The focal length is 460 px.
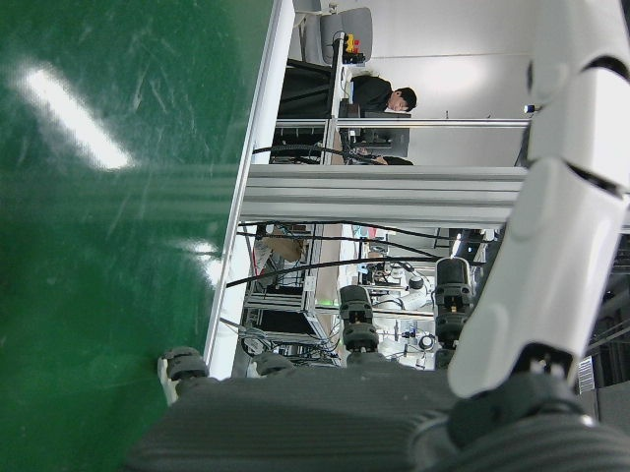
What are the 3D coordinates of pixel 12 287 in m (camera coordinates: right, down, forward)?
(-0.096, 0.015, 0.143)

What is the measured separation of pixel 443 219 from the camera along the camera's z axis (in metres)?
0.467

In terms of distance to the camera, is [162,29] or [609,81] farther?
[162,29]

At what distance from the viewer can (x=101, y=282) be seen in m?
0.188

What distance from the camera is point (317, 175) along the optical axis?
499 millimetres

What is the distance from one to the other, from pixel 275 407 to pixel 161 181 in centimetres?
17.4

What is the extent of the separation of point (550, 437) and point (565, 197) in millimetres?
38

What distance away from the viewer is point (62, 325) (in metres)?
0.166

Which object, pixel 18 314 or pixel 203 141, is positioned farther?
pixel 203 141

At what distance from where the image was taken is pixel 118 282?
0.200 m

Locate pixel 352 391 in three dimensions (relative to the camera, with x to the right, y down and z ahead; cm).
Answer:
(0.7, 3.1, 9.3)

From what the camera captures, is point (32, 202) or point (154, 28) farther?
point (154, 28)

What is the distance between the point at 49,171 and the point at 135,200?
0.177 ft

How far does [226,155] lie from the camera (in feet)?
1.066

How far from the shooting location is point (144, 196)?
21.8 cm

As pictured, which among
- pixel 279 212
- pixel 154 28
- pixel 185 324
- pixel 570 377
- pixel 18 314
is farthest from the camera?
pixel 279 212

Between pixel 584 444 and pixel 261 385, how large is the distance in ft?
0.192

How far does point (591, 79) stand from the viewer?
0.265 ft

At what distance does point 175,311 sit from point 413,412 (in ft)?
0.637

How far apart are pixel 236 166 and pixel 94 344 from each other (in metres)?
0.189

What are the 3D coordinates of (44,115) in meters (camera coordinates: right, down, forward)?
(-0.092, -0.042, 0.155)

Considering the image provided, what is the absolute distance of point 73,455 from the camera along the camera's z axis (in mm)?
174

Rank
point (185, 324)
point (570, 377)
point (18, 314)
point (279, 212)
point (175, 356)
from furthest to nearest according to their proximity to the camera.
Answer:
point (279, 212)
point (185, 324)
point (175, 356)
point (18, 314)
point (570, 377)
